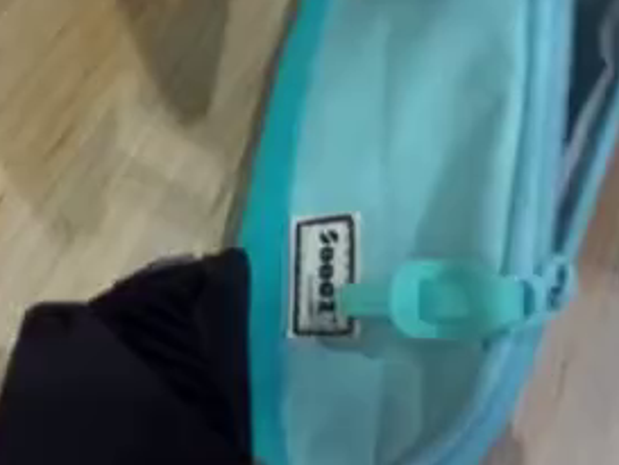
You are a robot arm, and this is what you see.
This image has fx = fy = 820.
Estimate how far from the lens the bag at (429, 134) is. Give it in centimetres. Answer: ~20.5 cm
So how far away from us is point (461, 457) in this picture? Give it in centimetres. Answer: ~19.1 cm
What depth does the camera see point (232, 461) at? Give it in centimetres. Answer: ~10.9 cm
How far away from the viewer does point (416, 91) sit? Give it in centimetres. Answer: ~21.5 cm
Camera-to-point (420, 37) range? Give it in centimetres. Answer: ~22.2 cm
